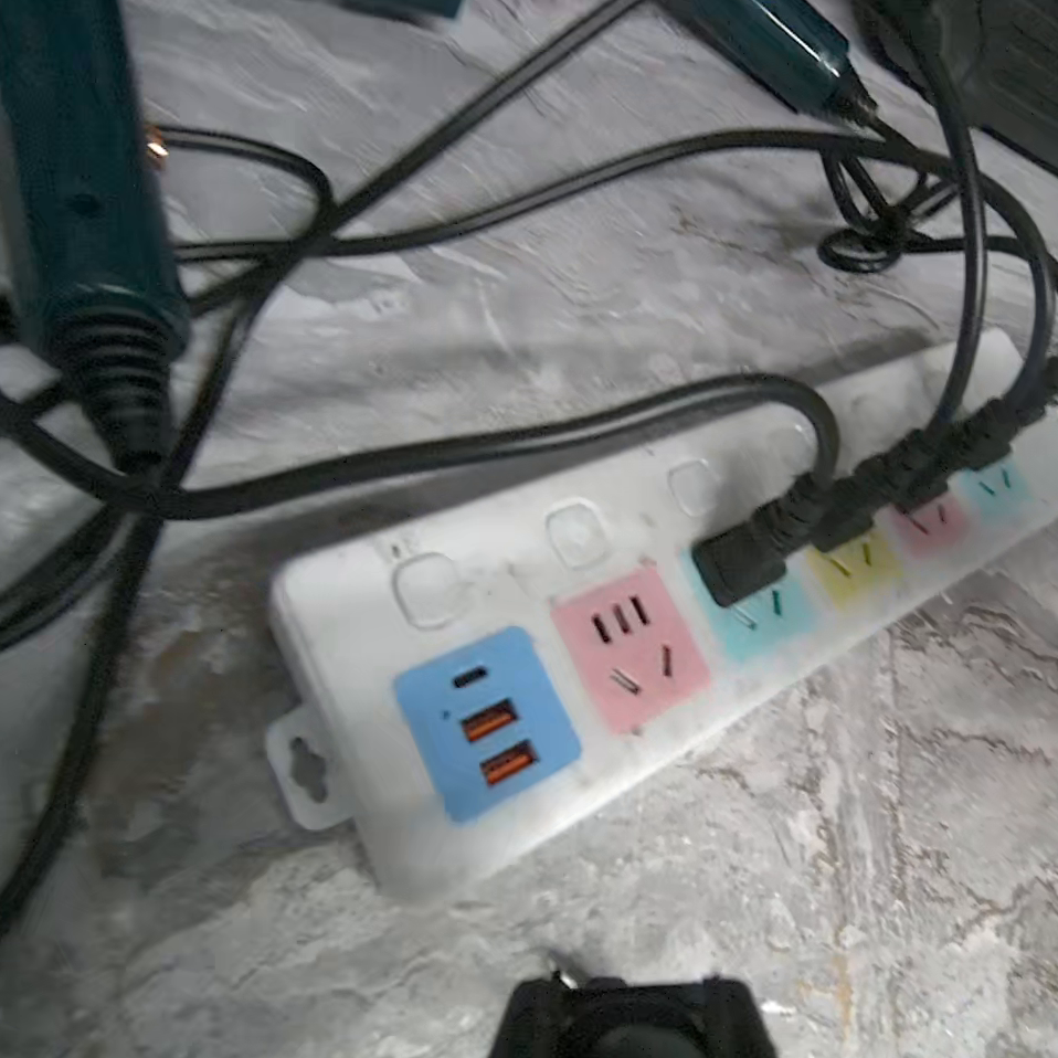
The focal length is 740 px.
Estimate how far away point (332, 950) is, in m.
0.167
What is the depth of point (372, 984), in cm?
16.9
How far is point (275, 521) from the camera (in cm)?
19.2
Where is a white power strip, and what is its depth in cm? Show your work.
Position in the image: (512, 651)
Endpoints: (625, 451), (718, 731)
Size in the image = sqrt((718 - 625)^2 + (731 - 451)^2) = 295 px
Real size ≈ 7.6 cm
Distance from the camera = focal length * real size / size in the image = 740 * 7.6 / 295 = 19.1 cm
